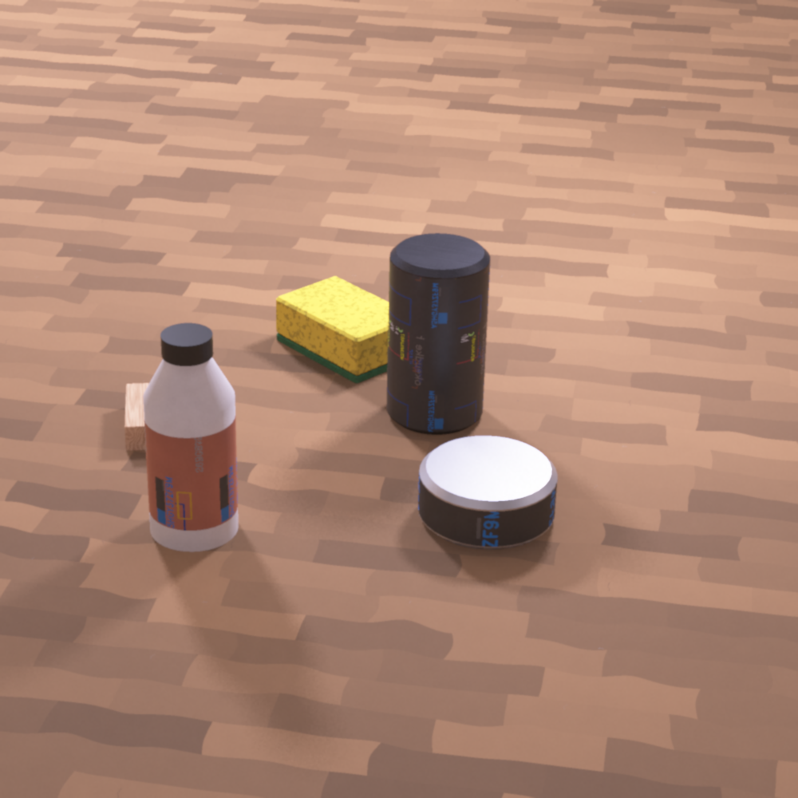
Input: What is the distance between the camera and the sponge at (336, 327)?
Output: 1.26 m
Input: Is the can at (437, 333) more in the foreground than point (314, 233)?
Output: yes
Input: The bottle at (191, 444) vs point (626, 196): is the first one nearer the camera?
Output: yes
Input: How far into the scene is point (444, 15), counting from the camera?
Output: 2.04 m
